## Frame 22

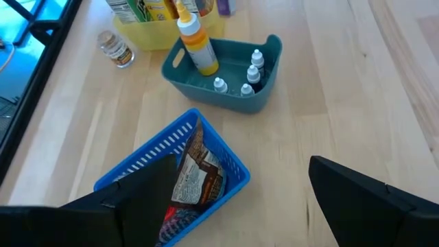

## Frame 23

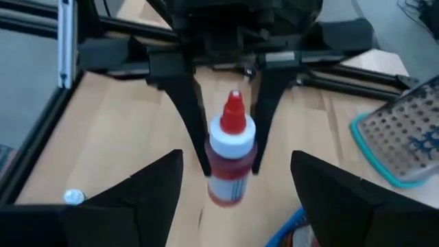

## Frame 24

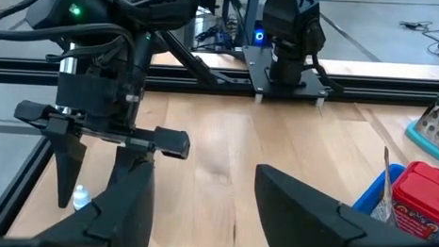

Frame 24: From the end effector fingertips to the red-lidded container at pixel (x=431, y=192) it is 0.253 m.
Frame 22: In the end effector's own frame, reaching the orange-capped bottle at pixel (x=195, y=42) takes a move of 0.046 m left, 0.059 m up and 0.225 m forward.
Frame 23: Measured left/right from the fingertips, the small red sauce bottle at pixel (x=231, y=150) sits 0.003 m left.
